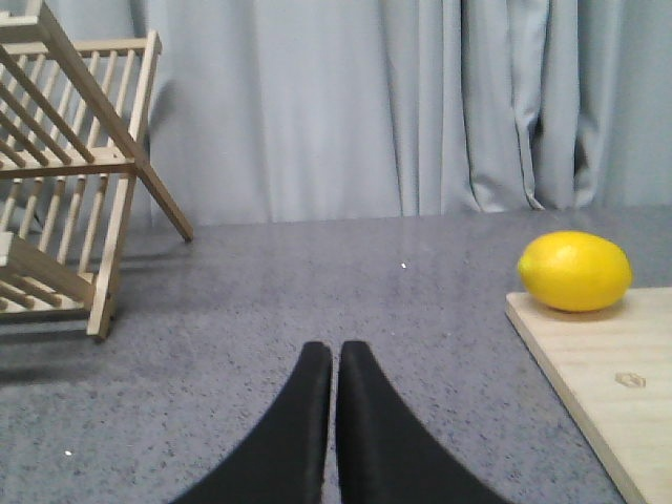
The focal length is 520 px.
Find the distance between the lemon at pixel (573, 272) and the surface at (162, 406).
31.1 cm
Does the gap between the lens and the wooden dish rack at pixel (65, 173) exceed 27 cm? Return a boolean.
true
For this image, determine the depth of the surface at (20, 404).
37.2 cm
